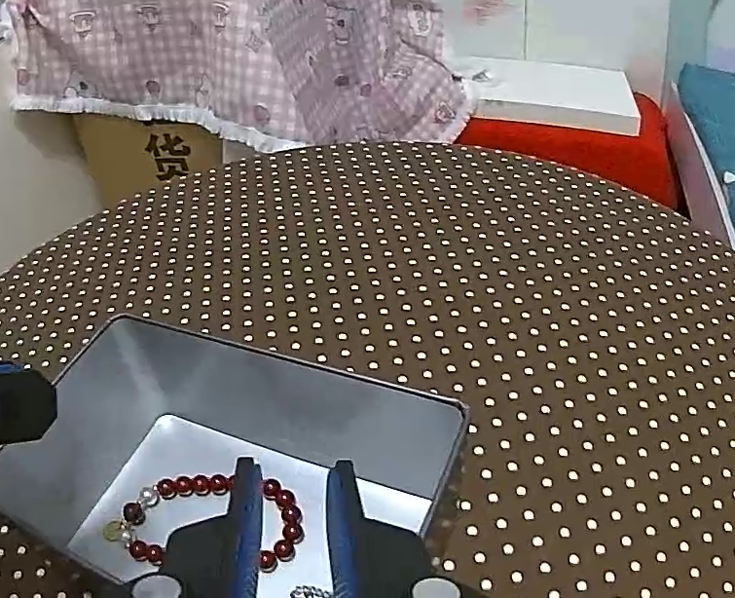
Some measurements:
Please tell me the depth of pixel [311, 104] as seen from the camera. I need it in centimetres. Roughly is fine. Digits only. 103
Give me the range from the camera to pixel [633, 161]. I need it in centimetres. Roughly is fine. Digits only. 119
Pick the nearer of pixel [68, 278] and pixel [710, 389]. pixel [710, 389]
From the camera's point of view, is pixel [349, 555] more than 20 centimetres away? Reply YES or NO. NO
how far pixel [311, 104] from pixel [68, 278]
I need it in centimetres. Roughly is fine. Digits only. 75
